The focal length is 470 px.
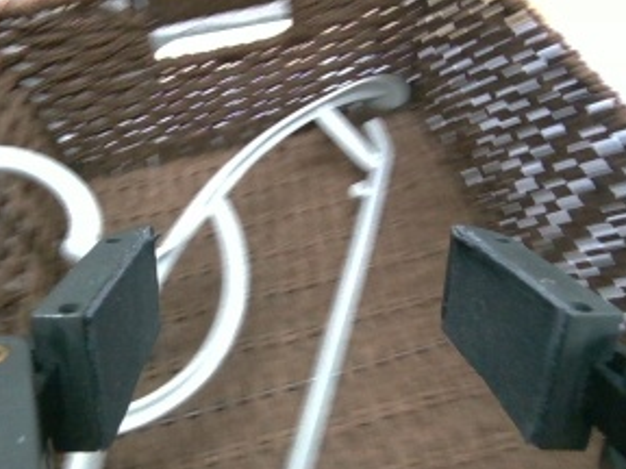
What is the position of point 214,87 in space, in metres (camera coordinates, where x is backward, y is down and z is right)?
(-0.293, -0.094, -0.063)

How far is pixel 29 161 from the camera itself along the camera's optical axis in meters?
0.183

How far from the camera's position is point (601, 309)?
0.242ft

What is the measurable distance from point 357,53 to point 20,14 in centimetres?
19.6

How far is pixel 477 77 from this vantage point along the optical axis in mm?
259

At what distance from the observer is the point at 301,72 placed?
30.4 cm

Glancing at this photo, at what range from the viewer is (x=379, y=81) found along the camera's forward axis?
0.321 meters

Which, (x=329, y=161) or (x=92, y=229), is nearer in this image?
(x=92, y=229)

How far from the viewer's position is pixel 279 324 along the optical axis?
0.252 m

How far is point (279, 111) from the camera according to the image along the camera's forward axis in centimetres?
32.2

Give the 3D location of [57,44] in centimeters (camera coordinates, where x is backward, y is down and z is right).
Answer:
(-24.0, -10.4, -13.9)

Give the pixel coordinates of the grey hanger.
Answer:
(344, 298)

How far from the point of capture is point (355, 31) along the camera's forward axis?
29.4cm

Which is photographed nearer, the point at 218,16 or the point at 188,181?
the point at 218,16

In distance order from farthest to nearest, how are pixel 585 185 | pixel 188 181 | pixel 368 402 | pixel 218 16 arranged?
pixel 188 181 → pixel 218 16 → pixel 368 402 → pixel 585 185

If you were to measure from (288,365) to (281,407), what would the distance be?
0.020 metres

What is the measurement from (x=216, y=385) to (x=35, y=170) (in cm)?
13.1

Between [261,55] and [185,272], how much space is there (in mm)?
141
